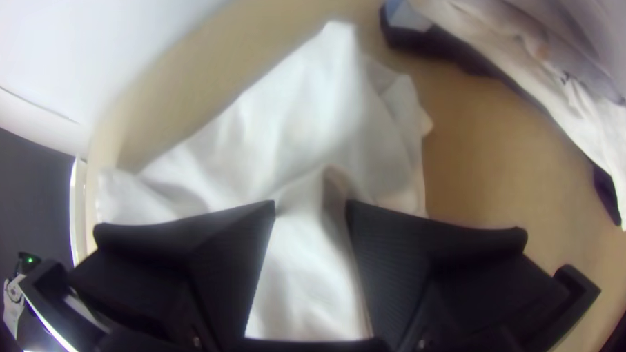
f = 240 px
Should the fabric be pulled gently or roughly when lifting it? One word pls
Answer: Gently
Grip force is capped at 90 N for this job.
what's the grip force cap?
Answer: The grip force cap is 90 N.
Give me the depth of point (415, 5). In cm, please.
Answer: 13.5 cm
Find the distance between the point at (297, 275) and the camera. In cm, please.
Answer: 16.9 cm
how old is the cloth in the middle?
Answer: Can't tell the cloth's age from a photo.
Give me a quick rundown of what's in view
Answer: Two black ribbed gripper fingers reach in from the bottom, with a crumpled white cloth at and between their tips. It lies on a tan surface with a rounded edge. More light fabric and a dark object are at the upper right, and a small green light shows at the lower left.
